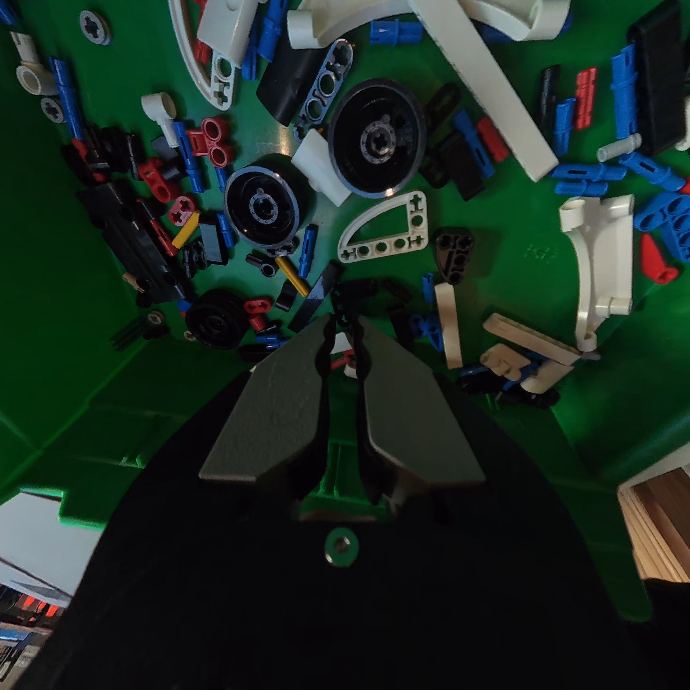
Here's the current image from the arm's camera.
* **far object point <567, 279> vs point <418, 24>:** Point <567, 279>.
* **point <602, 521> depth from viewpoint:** 5.4in.
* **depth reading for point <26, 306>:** 4.7in.
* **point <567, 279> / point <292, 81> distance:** 5.4in.
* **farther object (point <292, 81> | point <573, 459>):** Point <573, 459>.
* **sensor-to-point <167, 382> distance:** 6.5in.
